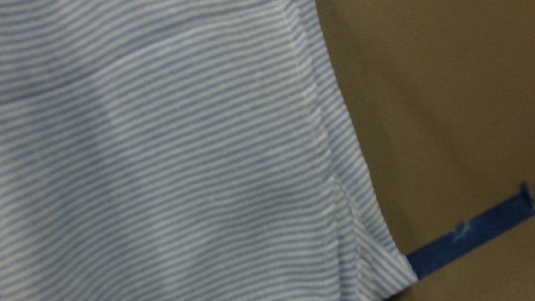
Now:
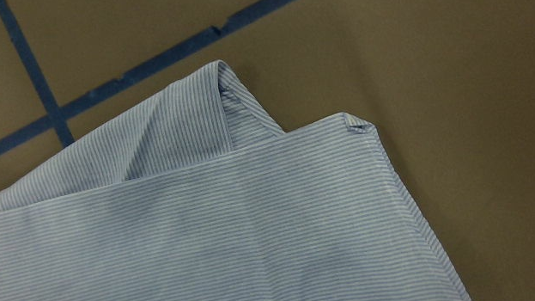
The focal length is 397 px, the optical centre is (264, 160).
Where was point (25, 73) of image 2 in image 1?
out of view
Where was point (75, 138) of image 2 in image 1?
out of view
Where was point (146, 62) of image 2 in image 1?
out of view
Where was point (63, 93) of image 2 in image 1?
out of view
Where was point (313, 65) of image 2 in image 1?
out of view
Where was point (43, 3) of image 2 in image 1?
out of view
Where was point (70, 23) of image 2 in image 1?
out of view
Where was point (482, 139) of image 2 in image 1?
out of view
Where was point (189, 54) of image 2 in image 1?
out of view
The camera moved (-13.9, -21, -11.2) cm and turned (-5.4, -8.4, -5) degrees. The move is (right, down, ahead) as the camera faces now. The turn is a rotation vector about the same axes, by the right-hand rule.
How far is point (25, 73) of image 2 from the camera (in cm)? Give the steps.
Match in image 1: out of view, so can't triangulate
Estimated depth ~ 27.1 cm
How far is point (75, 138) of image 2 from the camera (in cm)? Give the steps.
Match in image 1: out of view, so can't triangulate
Estimated depth ~ 27.1 cm
